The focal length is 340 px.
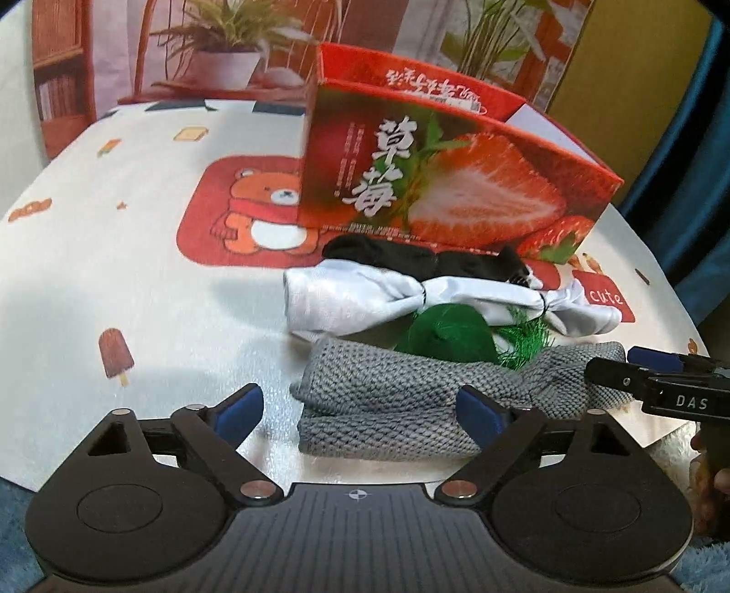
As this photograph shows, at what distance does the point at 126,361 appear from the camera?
0.539 ft

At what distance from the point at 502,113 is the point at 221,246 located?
0.401 meters

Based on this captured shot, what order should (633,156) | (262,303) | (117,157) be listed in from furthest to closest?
(633,156) > (117,157) > (262,303)

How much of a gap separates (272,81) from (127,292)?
552 mm

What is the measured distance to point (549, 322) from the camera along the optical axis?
0.250 meters

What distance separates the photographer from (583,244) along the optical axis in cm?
38.3

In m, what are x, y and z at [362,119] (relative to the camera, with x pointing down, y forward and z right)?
(-0.123, 0.199, 0.001)

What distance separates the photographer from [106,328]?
173 mm

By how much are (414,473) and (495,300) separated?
0.123m

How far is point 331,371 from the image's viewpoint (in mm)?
152

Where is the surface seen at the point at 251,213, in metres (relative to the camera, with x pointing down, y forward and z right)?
(-0.080, 0.268, -0.092)

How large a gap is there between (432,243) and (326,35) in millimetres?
499

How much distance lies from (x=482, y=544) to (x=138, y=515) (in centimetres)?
6.1

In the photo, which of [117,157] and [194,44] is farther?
[194,44]

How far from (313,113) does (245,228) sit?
0.355ft

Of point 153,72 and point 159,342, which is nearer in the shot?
point 159,342

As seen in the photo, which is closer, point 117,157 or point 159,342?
point 159,342

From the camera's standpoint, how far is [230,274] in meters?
0.223

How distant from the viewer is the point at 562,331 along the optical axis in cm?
25.0

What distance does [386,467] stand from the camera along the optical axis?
164 mm

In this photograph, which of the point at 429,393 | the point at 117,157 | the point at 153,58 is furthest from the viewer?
the point at 153,58

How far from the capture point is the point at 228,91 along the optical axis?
1.754 ft

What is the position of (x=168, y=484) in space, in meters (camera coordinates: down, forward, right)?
(0.036, 0.054, -0.039)
